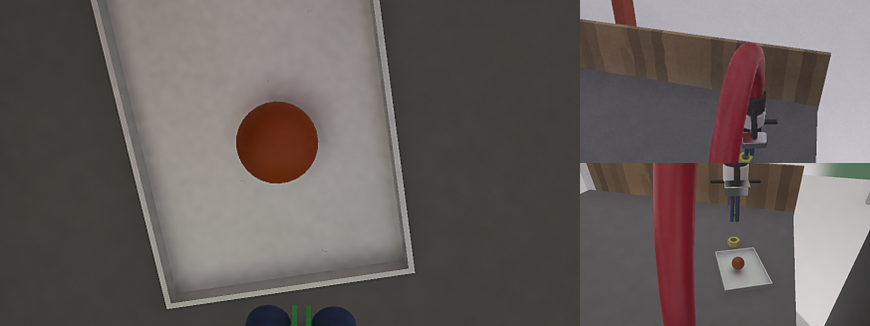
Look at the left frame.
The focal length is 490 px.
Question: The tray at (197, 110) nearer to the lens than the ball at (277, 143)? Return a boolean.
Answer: False

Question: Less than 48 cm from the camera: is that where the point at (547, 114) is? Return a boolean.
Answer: True

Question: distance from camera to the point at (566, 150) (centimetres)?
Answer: 25.9

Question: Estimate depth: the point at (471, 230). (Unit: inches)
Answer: 10.6

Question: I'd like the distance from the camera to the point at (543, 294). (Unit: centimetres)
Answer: 27.6

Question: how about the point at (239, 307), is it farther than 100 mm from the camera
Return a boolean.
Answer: True

